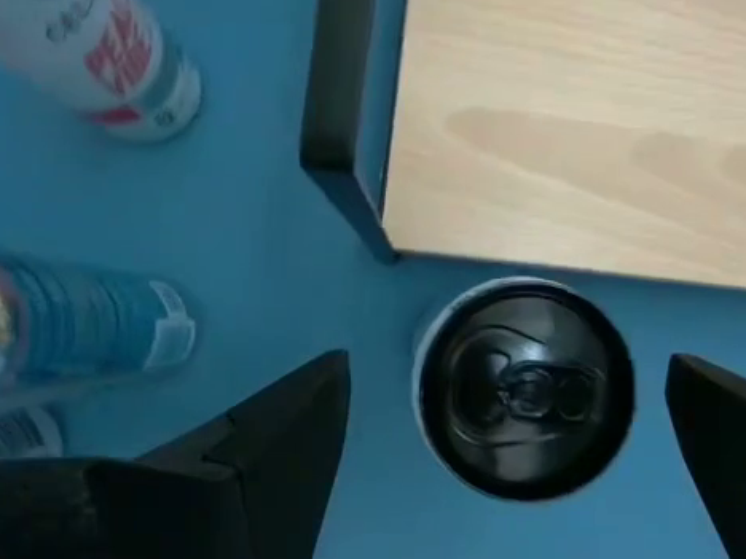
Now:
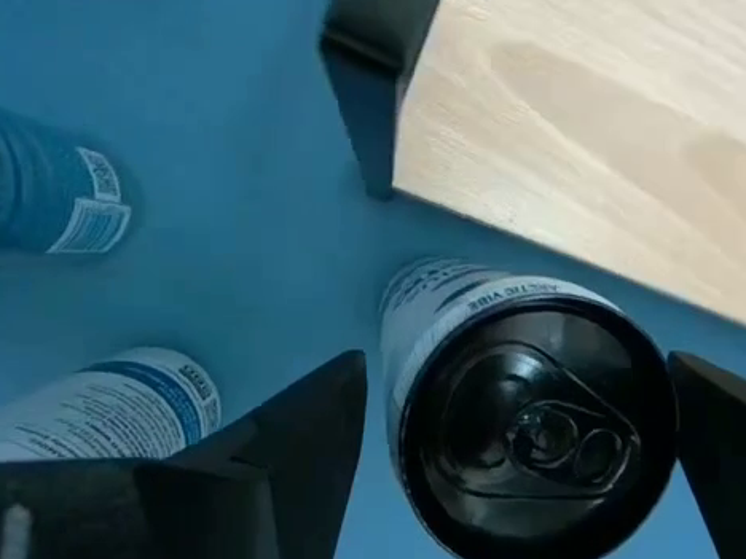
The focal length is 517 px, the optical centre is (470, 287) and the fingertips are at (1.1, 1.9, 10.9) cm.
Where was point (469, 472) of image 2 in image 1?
[480, 431]
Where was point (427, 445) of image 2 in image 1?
[445, 414]
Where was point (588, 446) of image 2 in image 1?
[565, 392]
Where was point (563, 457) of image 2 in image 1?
[548, 404]
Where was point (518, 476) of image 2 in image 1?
[518, 426]
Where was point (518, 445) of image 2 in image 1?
[512, 401]
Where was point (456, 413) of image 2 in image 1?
[460, 388]
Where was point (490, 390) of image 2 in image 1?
[481, 366]
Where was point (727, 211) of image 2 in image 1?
[684, 194]
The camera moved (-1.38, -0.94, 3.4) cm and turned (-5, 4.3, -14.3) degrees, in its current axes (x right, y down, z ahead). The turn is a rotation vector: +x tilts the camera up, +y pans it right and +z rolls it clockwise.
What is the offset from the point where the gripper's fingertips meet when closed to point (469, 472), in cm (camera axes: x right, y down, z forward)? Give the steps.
In image 1: (480, 431)
Lens distortion: small
Corrected for the turn = (480, 431) rotated by (5, -4.3, 14.3) degrees = (412, 378)
Shift in y = 378 - 472 = -94 px
Pixels from centre = 378 - 287 = 91 px
Depth = (focal length × move down - pixels from centre × move ahead) / shift = (517 × (-0.94) - 91 × 3.4) / (-94) = (-485.98 - 309.4) / (-94) = -795.38 / (-94) = 8.5 cm
Right of the camera = (x - centre x) × depth / focal length = (469 - 470) × 8.5 / 517 = 0.0 cm
Down from the camera = (y - centre y) × depth / focal length = (472 - 287) × 8.5 / 517 = 3.0 cm
Offset = (right, down, depth) - fingertips = (0.0, 3.0, 8.5) - (1.1, 1.9, 10.9) = (-1.1, 1.1, -2.4) cm
Is that point where the fingertips would close? maybe
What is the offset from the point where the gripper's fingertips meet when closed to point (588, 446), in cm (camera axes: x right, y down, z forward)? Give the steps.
In image 1: (565, 392)
Lens distortion: small
Corrected for the turn = (565, 392) rotated by (5, -4.3, 14.3) degrees = (502, 360)
Shift in x = 502 - 588 = -86 px
Pixels from centre = 502 - 470 = 32 px
Depth = (focal length × move right - pixels from centre × move ahead) / shift = (517 × (-1.38) - 32 × 3.4) / (-86) = (-713.46 - 108.8) / (-86) = -822.26 / (-86) = 9.6 cm
Right of the camera = (x - centre x) × depth / focal length = (588 - 470) × 9.6 / 517 = 2.2 cm
Down from the camera = (y - centre y) × depth / focal length = (446 - 287) × 9.6 / 517 = 3.0 cm
Offset = (right, down, depth) - fingertips = (2.2, 3.0, 9.6) - (1.1, 1.9, 10.9) = (1.1, 1.1, -1.3) cm
Is that point where the fingertips would close? yes
